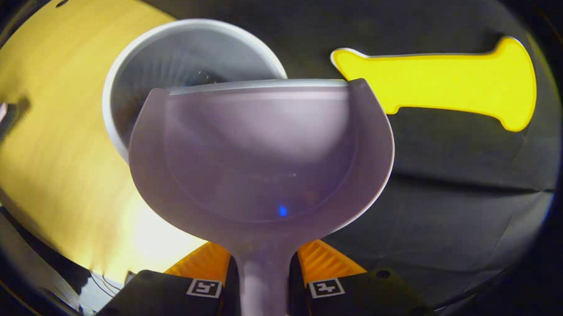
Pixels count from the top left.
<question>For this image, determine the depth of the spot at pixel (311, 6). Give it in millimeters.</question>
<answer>152 millimetres</answer>
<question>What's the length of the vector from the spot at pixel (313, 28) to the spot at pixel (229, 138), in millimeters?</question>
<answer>177 millimetres</answer>
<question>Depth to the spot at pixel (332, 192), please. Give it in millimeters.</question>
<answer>158 millimetres</answer>
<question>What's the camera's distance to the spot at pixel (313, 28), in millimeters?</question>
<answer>186 millimetres</answer>
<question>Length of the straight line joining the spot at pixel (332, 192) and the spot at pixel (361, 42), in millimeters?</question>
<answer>183 millimetres</answer>
